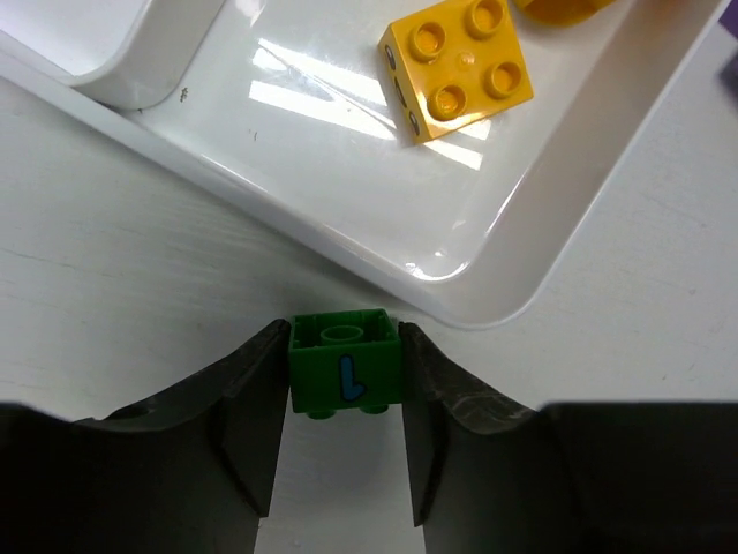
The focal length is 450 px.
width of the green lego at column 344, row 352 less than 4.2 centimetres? Yes.
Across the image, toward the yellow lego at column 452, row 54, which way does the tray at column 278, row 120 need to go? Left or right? Right.
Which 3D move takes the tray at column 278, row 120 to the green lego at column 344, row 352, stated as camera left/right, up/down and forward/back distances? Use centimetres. 2.0 centimetres to the right, 6.7 centimetres down and 1.1 centimetres back.
